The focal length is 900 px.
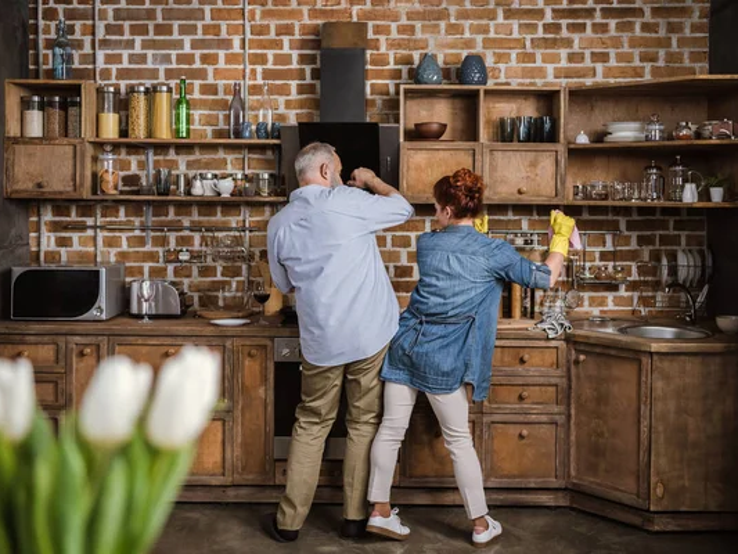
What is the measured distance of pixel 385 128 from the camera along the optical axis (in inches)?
184

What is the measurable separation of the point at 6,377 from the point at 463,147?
395cm

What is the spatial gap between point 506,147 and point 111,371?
4005 millimetres

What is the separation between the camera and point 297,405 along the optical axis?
4402mm

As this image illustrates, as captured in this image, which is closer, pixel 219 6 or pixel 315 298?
pixel 315 298

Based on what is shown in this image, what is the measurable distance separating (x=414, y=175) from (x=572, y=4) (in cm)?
132

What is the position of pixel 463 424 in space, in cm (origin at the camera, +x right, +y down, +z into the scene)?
(41, 64, 394)

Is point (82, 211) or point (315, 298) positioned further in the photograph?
point (82, 211)

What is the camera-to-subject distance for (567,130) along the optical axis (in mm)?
4946

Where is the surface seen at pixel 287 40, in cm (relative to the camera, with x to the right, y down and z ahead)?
(-45, -130, 496)

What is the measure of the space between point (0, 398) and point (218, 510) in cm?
365

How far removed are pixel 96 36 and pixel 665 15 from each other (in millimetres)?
3127

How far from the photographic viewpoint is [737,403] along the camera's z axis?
13.4ft

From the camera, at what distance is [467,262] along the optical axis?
3.81m

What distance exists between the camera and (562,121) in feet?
15.5

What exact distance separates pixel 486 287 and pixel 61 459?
10.0ft

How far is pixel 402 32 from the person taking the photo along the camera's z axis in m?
4.96

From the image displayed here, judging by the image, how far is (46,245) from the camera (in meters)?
5.04

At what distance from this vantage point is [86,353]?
14.5 feet

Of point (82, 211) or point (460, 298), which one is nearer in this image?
point (460, 298)

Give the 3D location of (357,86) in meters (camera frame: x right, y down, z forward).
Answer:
(-0.06, -1.00, 4.75)
